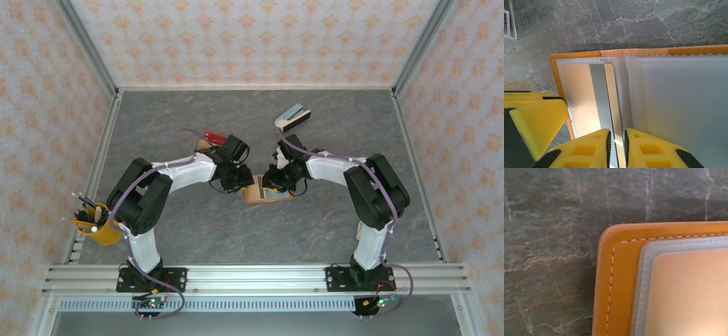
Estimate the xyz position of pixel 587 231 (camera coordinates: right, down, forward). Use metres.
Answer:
(-0.008, -0.006, 0.087)

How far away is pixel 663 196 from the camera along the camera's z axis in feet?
0.298

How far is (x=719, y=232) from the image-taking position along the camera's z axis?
0.093 metres

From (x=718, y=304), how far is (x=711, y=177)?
4.2cm

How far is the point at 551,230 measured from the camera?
0.083 metres

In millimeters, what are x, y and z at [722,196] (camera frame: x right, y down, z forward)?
(35, -18, 98)

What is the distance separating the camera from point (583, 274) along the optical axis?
0.299 feet

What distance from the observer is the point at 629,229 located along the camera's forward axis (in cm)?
8.0

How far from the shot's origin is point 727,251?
0.311 ft

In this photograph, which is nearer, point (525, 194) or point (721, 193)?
point (525, 194)

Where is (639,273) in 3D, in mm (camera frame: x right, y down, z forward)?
(6, 6, 85)

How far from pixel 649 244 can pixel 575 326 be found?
3.5 centimetres

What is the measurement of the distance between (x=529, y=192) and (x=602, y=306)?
0.113 feet

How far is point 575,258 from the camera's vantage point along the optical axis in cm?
8.8

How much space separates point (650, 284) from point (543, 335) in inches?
1.37

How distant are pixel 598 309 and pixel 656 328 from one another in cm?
2.1

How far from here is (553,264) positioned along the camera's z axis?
8.7 centimetres

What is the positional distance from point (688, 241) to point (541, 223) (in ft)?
0.132

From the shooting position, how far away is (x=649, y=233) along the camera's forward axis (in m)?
0.083
